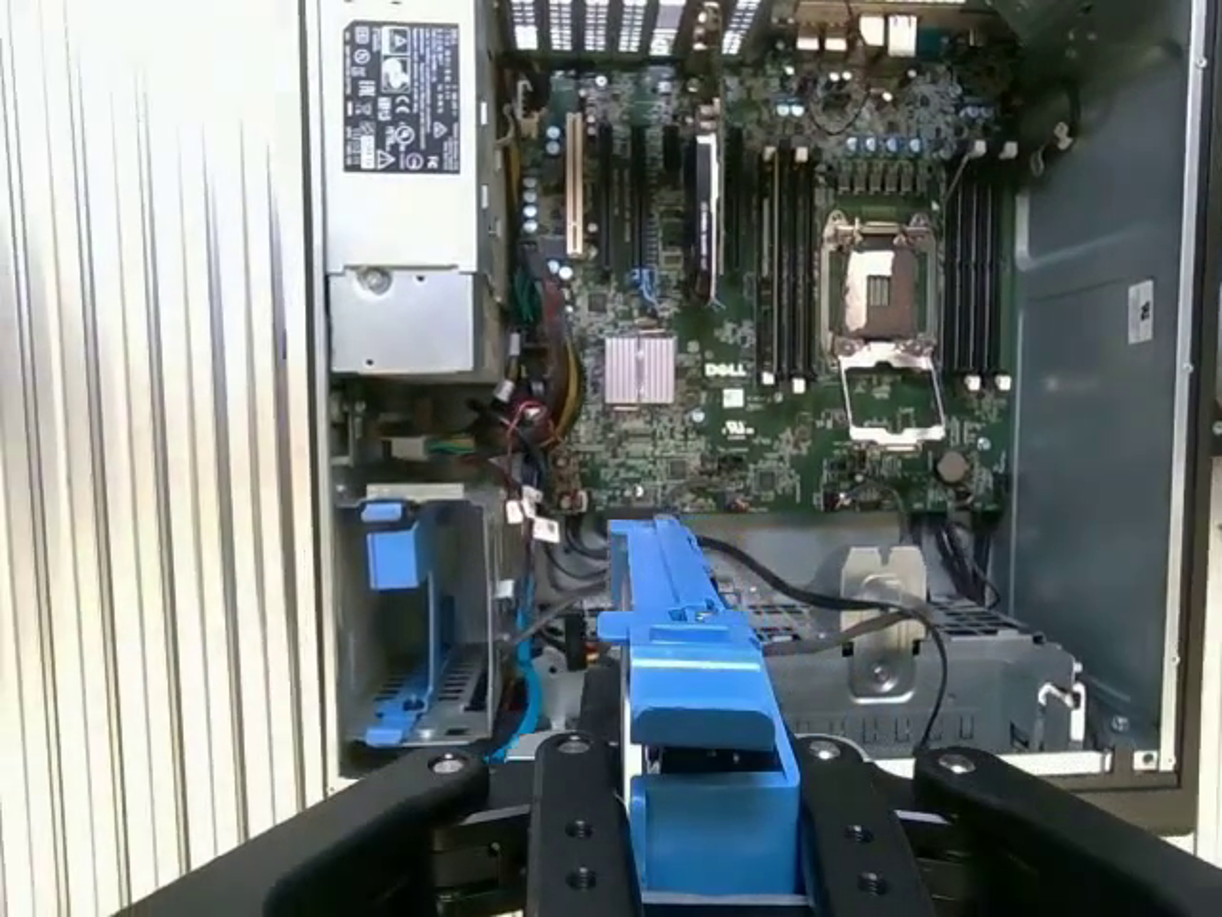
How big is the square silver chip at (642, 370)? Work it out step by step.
Real size ≈ 4.5 cm
Endpoints: (604, 370), (674, 370)
Apparent size = 674 - 604 = 70 px
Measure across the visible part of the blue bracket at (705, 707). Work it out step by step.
Real size ≈ 2.0 cm
Endpoints: (628, 720), (773, 697)
Apparent size = √((773 - 628)² + (720 - 697)²) = 147 px
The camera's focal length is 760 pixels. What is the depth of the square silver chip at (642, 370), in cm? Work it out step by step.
Depth = focal length × real size / apparent size = 760 × 4.5 / 70 = 48.9 cm
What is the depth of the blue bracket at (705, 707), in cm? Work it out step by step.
Depth = focal length × real size / apparent size = 760 × 2.0 / 147 = 10.3 cm
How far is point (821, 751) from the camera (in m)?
0.106
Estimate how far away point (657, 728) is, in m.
0.099
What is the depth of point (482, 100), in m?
0.347
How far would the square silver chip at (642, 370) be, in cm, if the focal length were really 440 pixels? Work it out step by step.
Depth = focal length × real size / apparent size = 440 × 4.5 / 70 = 28.3 cm
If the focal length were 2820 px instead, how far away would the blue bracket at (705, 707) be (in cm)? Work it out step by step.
Depth = focal length × real size / apparent size = 2820 × 2.0 / 147 = 38.4 cm
